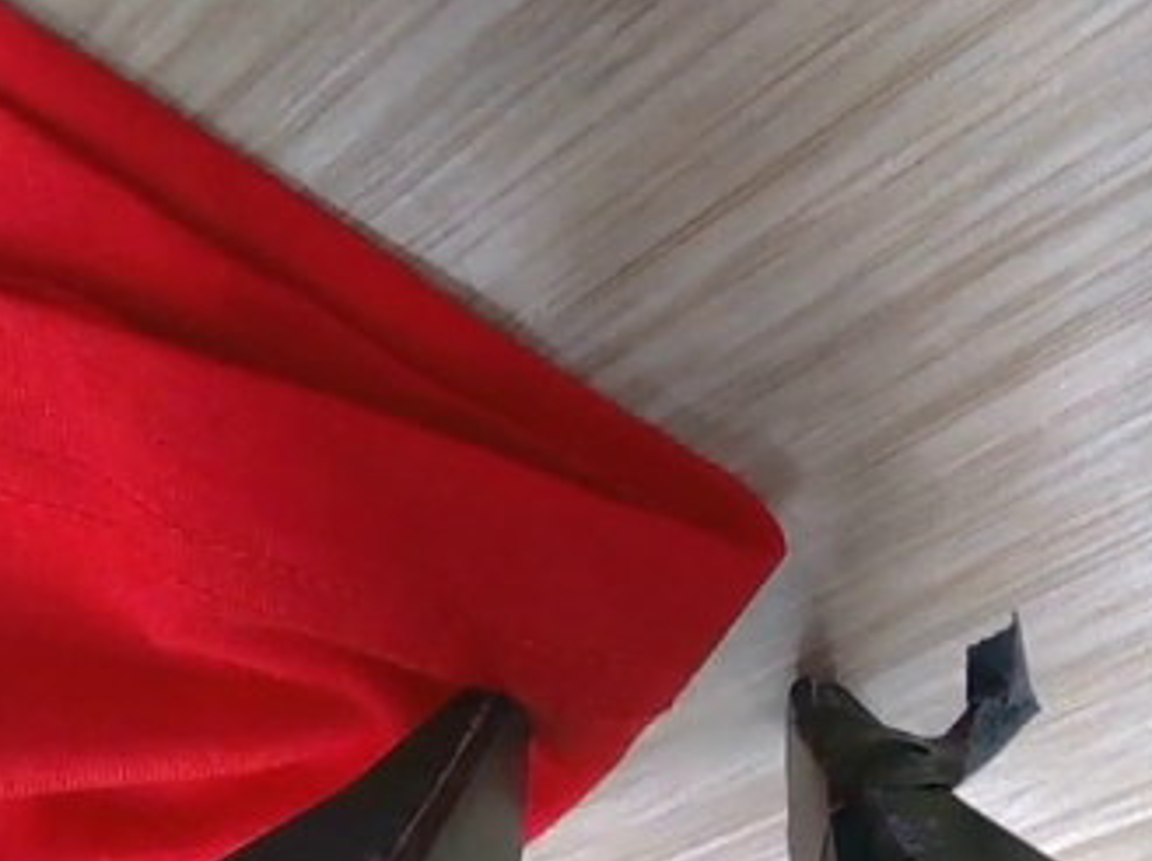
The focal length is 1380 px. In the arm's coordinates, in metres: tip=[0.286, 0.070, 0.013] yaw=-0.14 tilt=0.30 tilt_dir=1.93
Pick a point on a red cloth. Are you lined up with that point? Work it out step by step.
Red cloth: at (36, 502)
Going straight down, the gripper lands at: (651, 720)
Offset right in the picture: about -0.062 m
Offset up in the picture: about 0.026 m
Picture right, in the arm's axes = (cos(yaw), sin(yaw)) = (cos(-0.14), sin(-0.14)) = (0.990, -0.140)
Picture up, in the arm's axes = (-sin(yaw), cos(yaw)) = (0.140, 0.990)
Move = offset right * picture right + offset up * picture up = -0.062 * (0.990, -0.140) + 0.026 * (0.140, 0.990) = (-0.058, 0.034) m
New position = tip + move = (0.286, 0.070) + (-0.058, 0.034) = (0.228, 0.104) m
Distance to move = sqrt((-0.058)^2 + 0.034^2) = 0.067 m
Lined up (within 0.02 m)? 0.067 >= 0.02, so no
